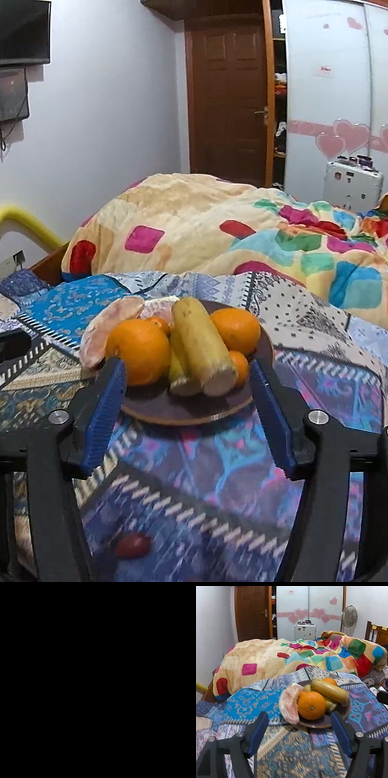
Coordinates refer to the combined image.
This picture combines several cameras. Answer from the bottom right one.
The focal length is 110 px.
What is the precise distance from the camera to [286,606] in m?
1.626

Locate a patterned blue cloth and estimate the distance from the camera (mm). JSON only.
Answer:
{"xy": [251, 702], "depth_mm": 318}

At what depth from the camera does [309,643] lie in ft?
3.463

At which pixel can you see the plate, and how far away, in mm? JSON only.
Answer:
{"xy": [317, 725], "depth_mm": 223}

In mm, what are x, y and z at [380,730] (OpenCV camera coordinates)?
(233, 129, 189)

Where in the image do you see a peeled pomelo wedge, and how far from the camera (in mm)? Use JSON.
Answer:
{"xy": [289, 703], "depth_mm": 249}

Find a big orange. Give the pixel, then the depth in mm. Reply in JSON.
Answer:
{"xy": [311, 705], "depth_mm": 222}

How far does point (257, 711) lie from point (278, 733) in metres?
0.096

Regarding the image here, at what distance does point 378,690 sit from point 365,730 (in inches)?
23.40

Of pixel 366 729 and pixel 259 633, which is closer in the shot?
pixel 366 729

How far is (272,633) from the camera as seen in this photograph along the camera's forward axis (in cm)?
184.6

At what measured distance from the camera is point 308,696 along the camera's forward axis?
23.1 cm

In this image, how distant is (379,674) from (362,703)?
0.592 meters

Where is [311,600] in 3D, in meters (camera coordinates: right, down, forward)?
(0.340, -1.576, 1.577)

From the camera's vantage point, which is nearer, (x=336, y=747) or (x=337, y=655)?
(x=336, y=747)

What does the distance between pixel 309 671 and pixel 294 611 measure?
5.787 ft

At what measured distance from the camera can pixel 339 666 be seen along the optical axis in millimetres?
601

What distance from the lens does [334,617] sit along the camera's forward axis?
5.885 ft

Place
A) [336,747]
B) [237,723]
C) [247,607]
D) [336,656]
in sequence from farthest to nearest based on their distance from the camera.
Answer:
[247,607] → [336,656] → [237,723] → [336,747]

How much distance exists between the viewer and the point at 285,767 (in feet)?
0.514

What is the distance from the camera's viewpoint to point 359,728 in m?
0.211
